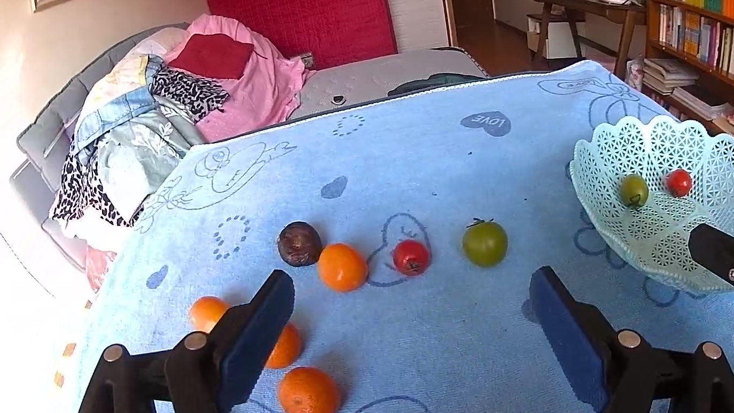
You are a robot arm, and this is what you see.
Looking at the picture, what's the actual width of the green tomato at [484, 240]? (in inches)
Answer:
1.3 in.
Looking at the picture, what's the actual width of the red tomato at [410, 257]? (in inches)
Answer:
1.1 in.
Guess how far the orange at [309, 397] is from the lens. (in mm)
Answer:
153 mm.
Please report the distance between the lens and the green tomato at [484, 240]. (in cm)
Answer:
23.6 cm.
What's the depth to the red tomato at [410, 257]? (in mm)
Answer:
243 mm.
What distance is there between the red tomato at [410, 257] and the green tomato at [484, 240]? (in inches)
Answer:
2.2 in.
